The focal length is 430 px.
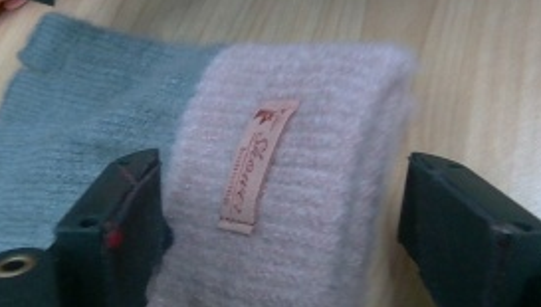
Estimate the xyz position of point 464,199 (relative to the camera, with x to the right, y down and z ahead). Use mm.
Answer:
(33, 8, 75)

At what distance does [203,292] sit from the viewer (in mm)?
107

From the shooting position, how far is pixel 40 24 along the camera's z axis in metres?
0.182

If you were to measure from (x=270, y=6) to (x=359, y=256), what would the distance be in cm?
10.6

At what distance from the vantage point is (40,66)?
176mm

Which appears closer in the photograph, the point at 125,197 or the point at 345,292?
the point at 125,197

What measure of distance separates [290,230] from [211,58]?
3.11 inches

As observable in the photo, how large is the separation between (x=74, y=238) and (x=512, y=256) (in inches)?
2.64

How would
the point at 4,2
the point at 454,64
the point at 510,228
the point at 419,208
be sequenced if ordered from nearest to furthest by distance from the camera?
the point at 510,228 → the point at 419,208 → the point at 454,64 → the point at 4,2

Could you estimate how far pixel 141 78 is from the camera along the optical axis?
0.161 metres

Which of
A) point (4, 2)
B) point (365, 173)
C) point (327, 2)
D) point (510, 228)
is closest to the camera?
point (510, 228)

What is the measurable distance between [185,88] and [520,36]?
10.5cm

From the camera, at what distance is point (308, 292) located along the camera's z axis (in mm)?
99

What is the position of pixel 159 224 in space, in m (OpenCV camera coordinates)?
(-0.025, 0.016, 0.095)

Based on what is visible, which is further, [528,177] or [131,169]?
[528,177]

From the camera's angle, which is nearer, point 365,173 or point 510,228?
point 510,228

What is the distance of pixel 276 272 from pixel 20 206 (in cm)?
9.8

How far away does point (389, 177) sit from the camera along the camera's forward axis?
0.121 meters

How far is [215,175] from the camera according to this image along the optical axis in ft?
0.389

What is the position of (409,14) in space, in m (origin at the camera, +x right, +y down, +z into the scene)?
(0.046, -0.046, 0.148)

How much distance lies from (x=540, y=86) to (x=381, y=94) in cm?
4.4

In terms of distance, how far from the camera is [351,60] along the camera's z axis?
0.418 ft

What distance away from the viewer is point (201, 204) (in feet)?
0.345
